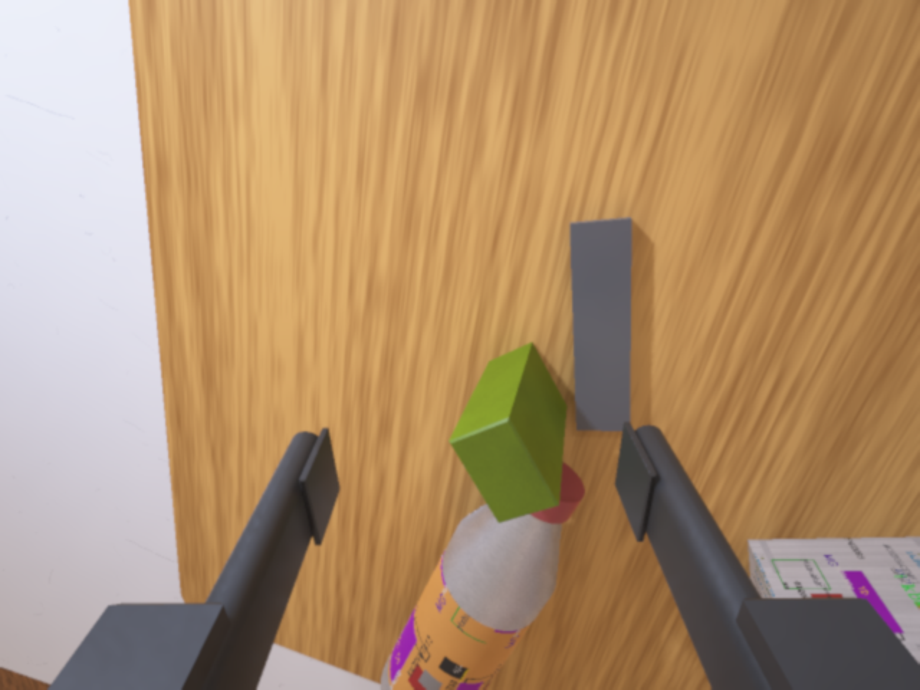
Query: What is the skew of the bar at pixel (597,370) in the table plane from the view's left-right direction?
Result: Approx. 84°.
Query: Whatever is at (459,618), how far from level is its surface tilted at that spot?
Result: Approx. 20°.
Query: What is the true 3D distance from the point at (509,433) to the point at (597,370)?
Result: Approx. 3 inches.
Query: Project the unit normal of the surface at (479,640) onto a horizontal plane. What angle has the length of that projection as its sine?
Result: Approx. 7°.
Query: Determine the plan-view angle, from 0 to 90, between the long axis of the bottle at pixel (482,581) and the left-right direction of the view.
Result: Approx. 68°.
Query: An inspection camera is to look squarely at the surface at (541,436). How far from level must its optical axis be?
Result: Approx. 0°.
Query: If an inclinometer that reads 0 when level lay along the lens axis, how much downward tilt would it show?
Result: Approx. 65°.
